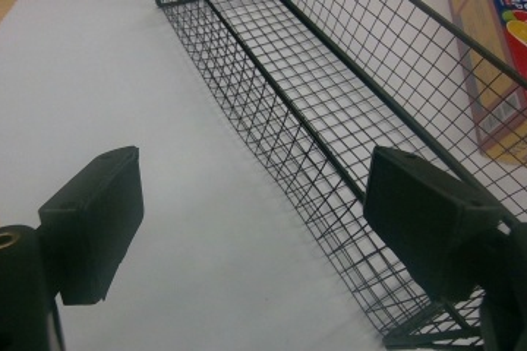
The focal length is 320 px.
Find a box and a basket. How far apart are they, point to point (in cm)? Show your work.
Box: pixel (502, 22), depth ≈ 29.3 cm
Basket: pixel (335, 76), depth ≈ 30.7 cm
Gap across the image ≈ 15.7 cm
Depth gap = 30.7 - 29.3 = 1.4 cm
Distance = √(gap across the image² + depth gap²) = √(15.7² + 1.4²) = 15.8 cm
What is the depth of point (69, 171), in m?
0.237
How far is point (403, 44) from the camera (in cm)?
34.1
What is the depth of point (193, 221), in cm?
22.4
